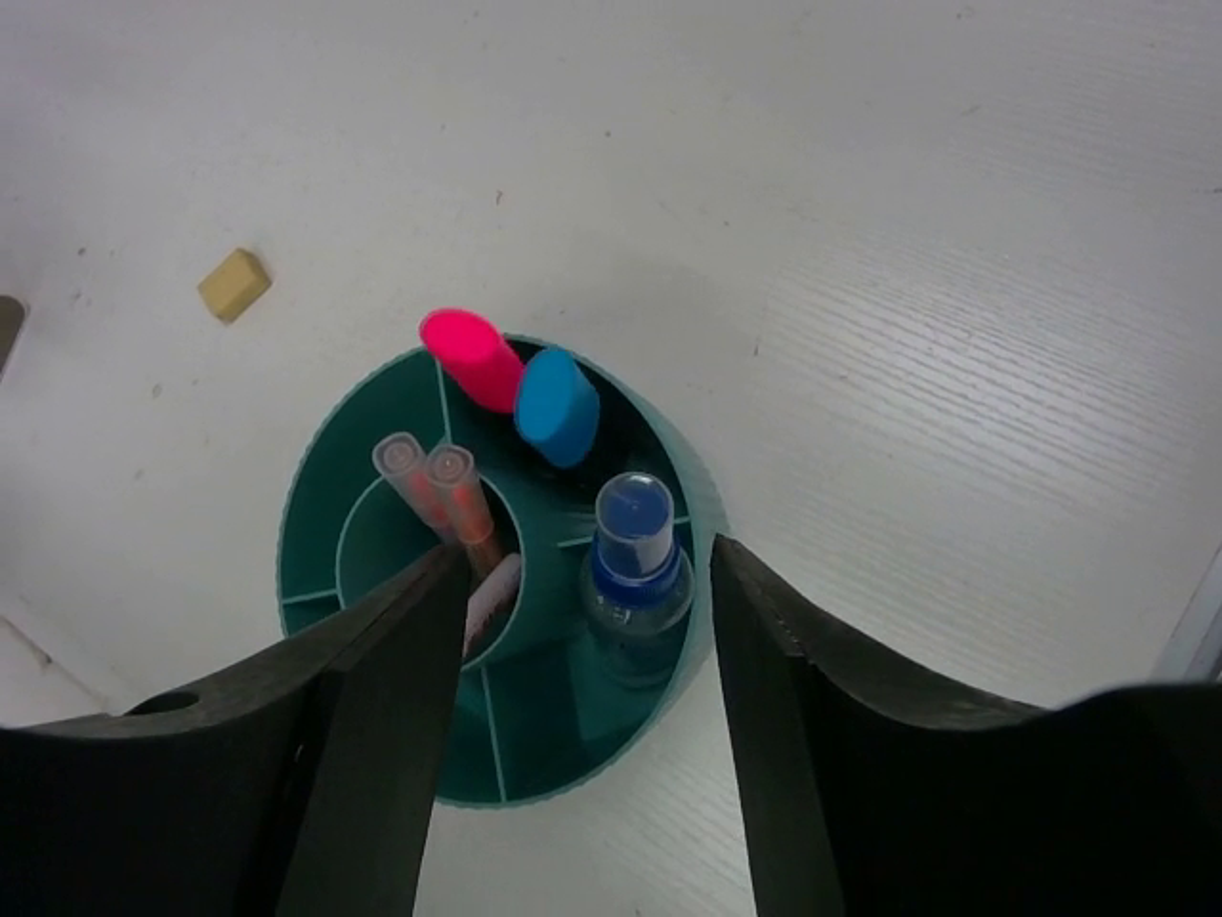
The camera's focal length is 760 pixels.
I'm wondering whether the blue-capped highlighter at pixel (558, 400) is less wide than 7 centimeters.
Yes.
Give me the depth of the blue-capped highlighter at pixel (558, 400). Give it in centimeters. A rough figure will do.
21 centimeters.
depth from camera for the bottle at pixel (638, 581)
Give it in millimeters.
185 millimeters.
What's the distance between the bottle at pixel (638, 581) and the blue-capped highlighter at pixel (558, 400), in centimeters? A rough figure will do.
6 centimeters.
